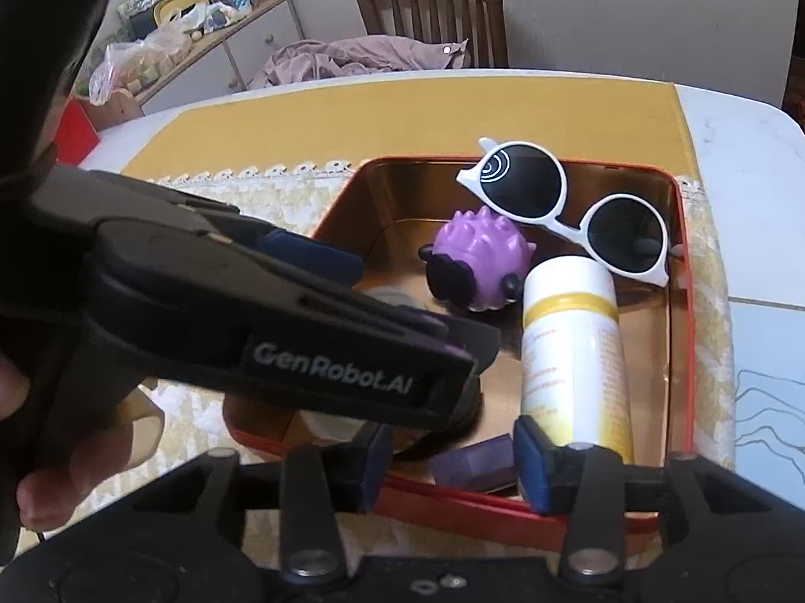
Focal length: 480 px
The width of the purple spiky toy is 0.052 m.
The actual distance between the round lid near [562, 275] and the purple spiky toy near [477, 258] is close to 0.043 m.
